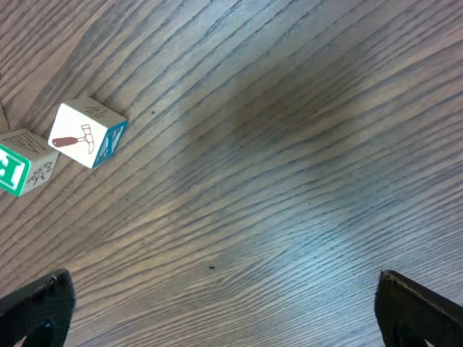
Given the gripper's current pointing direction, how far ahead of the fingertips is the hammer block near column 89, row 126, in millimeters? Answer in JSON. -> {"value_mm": 101}
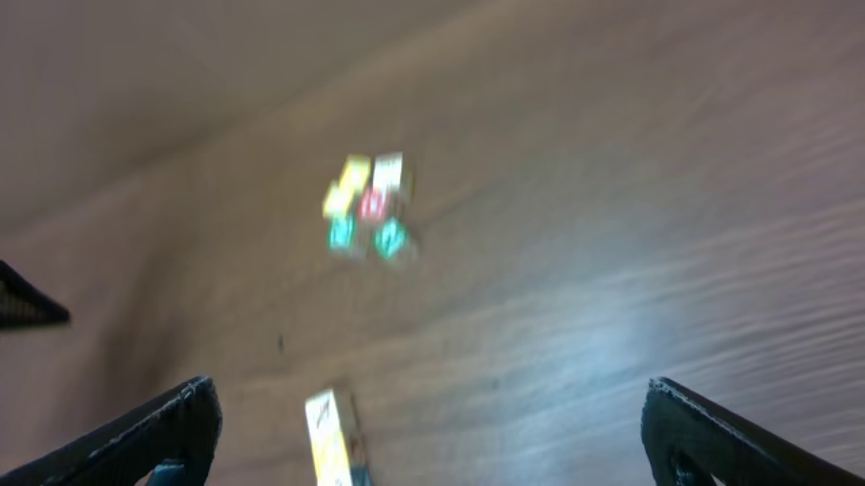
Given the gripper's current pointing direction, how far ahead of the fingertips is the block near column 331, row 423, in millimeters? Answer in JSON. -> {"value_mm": 188}
